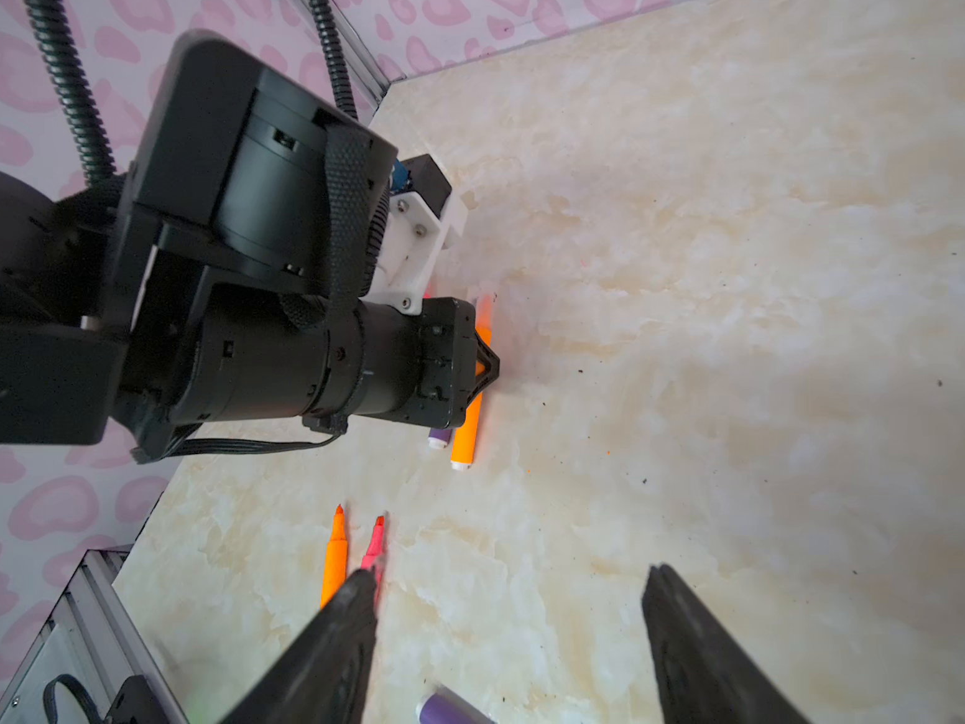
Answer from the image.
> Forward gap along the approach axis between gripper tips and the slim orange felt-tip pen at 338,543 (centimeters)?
16.5 centimeters.
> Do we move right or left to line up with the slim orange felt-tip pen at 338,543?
Left.
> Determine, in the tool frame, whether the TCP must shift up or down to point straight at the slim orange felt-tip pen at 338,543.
Down.
